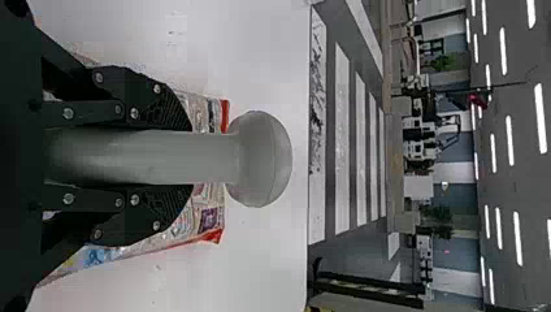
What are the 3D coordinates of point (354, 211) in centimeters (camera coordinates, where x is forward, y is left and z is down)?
(379.8, -99.8, 76.1)

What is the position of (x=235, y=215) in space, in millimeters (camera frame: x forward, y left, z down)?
(404, 63, 86)

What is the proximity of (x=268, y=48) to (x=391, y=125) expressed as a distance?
22.518 ft

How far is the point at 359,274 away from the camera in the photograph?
3.93 metres

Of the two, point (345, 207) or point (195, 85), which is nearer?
point (195, 85)

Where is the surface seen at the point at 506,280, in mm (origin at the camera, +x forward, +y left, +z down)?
(8085, -6531, 3625)

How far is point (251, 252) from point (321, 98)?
8.542 ft

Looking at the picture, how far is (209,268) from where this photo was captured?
0.35 meters

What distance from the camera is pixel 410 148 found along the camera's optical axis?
8.49m

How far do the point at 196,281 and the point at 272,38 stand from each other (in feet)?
1.37

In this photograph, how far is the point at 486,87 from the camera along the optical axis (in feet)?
18.18

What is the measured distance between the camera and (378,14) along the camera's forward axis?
20.799 feet

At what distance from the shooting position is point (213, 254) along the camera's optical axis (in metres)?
0.36

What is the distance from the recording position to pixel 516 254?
22.994ft

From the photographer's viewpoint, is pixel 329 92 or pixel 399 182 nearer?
pixel 329 92

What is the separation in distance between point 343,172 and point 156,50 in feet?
10.85

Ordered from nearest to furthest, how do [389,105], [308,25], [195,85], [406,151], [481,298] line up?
[195,85] < [308,25] < [389,105] < [406,151] < [481,298]

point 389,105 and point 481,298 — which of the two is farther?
point 481,298

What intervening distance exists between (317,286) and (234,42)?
86.26 inches

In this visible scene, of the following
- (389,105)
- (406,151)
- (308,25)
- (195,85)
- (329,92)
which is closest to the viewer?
(195,85)

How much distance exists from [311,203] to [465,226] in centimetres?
1383.6

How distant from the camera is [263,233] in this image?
0.46 m

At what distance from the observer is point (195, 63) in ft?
1.15
